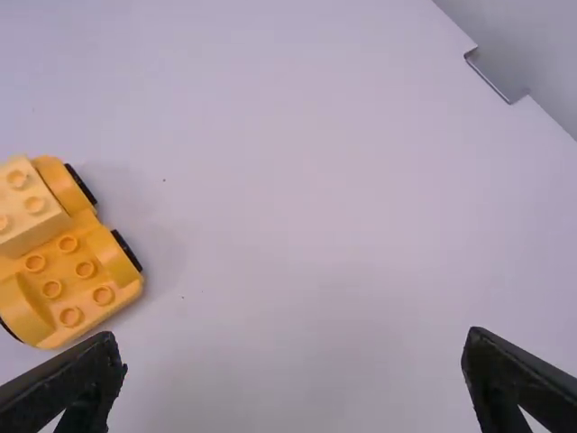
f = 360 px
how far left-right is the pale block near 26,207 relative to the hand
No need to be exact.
It comes to 12 cm left.
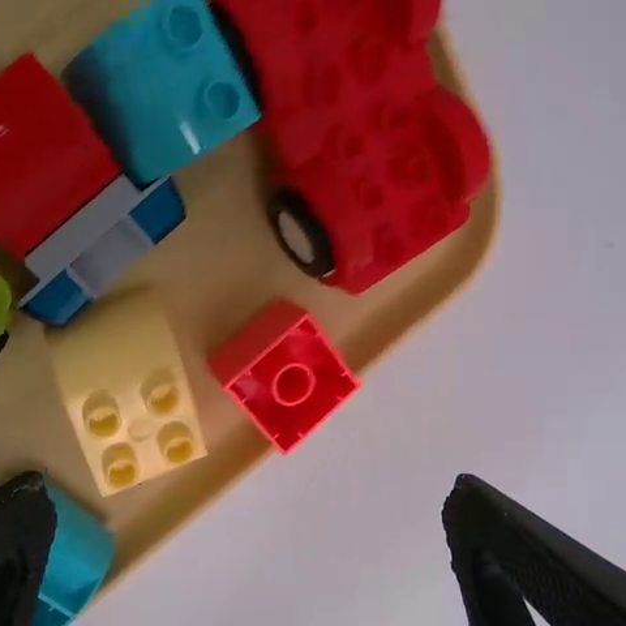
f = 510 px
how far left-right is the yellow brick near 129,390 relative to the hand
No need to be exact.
It comes to 3 cm left.
